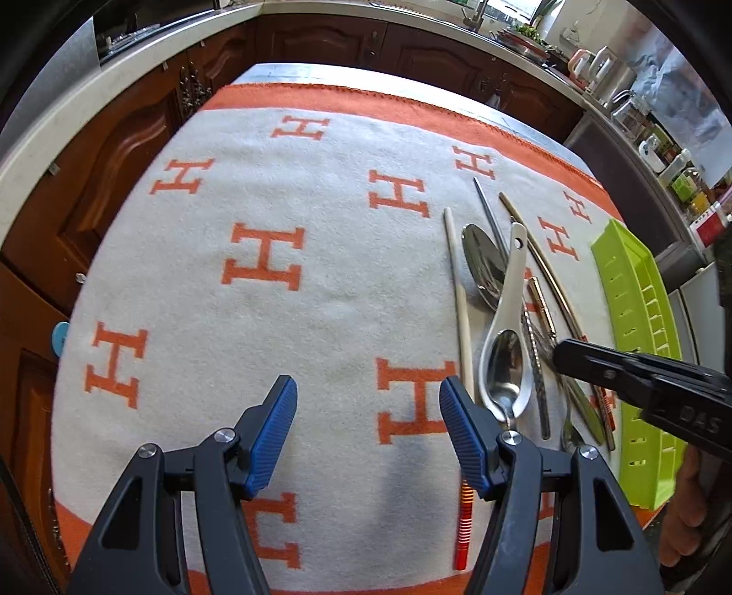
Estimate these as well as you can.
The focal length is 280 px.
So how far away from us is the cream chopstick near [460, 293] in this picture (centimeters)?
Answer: About 17.0 cm
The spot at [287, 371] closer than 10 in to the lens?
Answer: Yes
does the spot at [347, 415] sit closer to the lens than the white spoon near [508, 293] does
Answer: Yes
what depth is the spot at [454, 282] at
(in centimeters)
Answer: About 17.6 cm
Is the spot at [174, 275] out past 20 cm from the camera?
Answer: No
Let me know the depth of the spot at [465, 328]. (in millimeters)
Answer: About 160 mm
